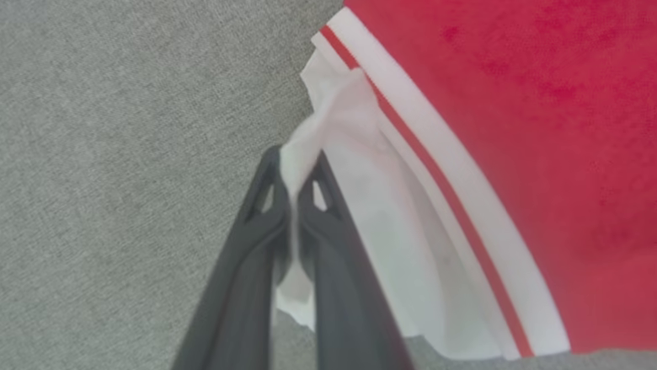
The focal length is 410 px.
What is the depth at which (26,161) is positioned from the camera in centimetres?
17.2

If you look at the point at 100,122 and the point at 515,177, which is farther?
the point at 100,122

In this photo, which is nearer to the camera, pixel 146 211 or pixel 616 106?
pixel 616 106

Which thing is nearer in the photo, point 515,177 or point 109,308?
point 515,177

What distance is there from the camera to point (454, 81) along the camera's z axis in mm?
141

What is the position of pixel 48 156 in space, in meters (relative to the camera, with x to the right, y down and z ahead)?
(-0.120, -0.012, 0.170)

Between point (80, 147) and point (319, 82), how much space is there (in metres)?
0.10

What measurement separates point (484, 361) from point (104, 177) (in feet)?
0.53

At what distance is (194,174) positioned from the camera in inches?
6.35

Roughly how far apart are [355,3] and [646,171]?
11.4cm

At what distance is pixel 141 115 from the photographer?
162mm

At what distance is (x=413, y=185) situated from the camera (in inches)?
5.69

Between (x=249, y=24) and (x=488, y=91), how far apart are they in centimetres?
9.2

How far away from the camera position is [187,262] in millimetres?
166

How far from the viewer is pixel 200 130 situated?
0.16 m

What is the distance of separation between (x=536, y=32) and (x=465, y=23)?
2.5 cm

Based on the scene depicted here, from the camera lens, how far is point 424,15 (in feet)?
0.46

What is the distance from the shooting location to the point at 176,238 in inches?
6.51

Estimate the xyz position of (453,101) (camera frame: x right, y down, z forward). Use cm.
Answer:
(4.3, -2.9, 14.2)

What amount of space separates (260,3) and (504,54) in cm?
9.2

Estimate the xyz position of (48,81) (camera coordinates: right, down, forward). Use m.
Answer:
(-0.121, -0.044, 0.167)
